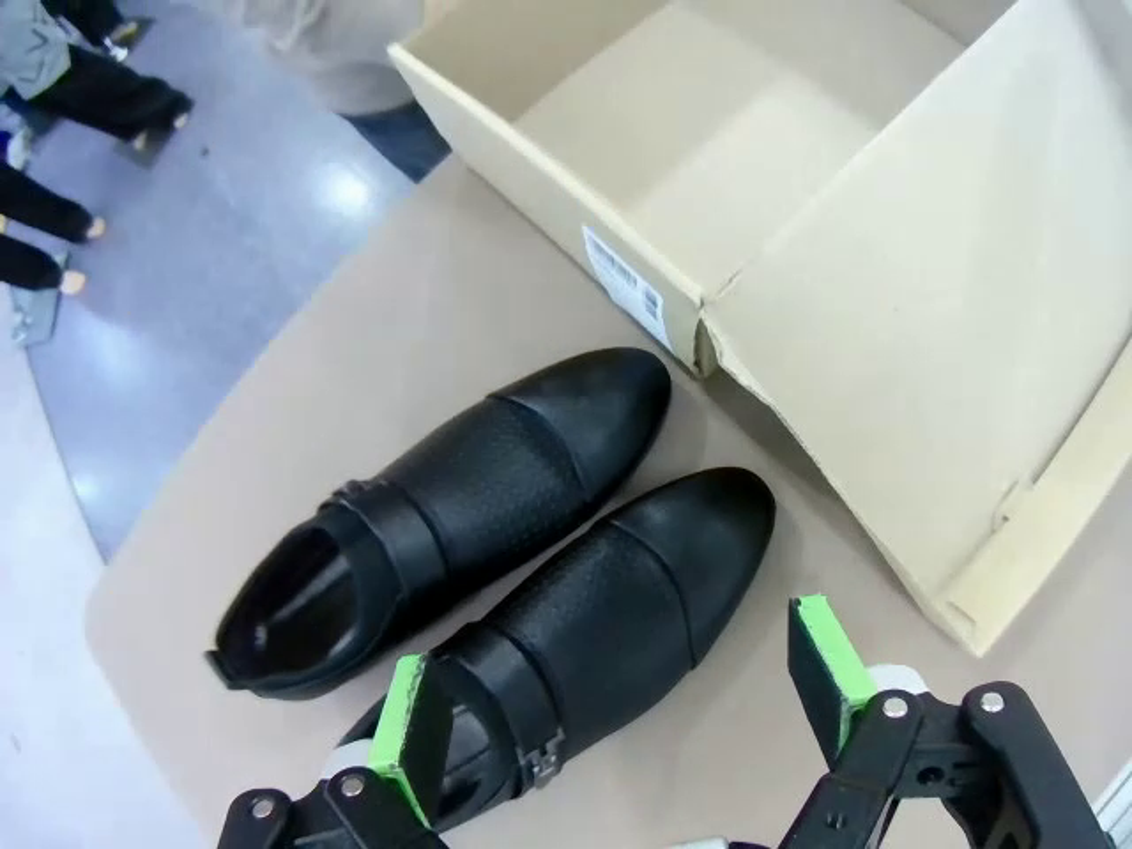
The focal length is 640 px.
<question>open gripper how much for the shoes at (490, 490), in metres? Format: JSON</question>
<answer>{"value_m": 0.074}</answer>
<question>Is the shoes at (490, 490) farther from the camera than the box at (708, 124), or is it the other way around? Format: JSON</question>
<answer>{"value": "box"}</answer>
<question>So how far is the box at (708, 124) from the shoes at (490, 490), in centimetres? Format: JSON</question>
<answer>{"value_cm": 25.7}</answer>
